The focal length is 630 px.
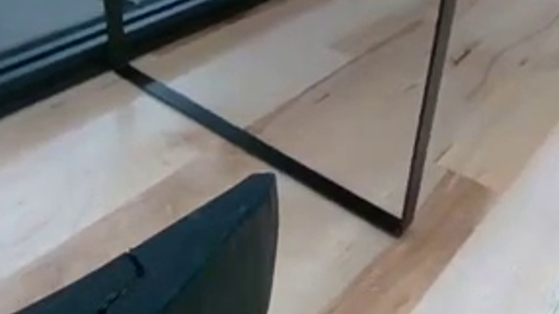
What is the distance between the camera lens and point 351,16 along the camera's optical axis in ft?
1.509

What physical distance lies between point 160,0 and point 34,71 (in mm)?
105

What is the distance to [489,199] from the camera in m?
0.311

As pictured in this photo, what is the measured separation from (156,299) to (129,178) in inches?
10.05

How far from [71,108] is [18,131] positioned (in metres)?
0.029

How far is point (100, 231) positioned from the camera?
11.39 inches

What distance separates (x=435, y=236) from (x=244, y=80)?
157 millimetres

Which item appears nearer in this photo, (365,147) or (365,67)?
(365,147)

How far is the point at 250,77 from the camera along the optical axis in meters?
0.390

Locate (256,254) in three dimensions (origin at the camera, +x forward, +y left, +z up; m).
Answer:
(0.093, 0.003, -0.014)

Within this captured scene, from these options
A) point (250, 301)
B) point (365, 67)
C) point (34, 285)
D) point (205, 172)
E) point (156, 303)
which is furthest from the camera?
point (365, 67)

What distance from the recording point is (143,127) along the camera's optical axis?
346 mm

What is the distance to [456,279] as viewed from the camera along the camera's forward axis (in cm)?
27.1

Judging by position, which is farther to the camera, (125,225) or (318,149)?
(318,149)

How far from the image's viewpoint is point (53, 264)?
0.274 m

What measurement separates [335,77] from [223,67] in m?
0.070

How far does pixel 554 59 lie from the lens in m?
0.424

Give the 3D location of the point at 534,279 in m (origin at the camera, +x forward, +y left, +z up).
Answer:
(0.271, -0.112, -0.054)

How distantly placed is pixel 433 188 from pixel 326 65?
0.126 meters

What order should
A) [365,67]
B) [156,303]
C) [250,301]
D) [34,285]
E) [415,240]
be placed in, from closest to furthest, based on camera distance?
[156,303] → [250,301] → [34,285] → [415,240] → [365,67]

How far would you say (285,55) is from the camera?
412 mm

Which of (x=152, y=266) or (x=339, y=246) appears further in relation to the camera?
(x=339, y=246)

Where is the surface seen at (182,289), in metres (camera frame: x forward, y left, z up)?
(0.070, 0.010, -0.014)
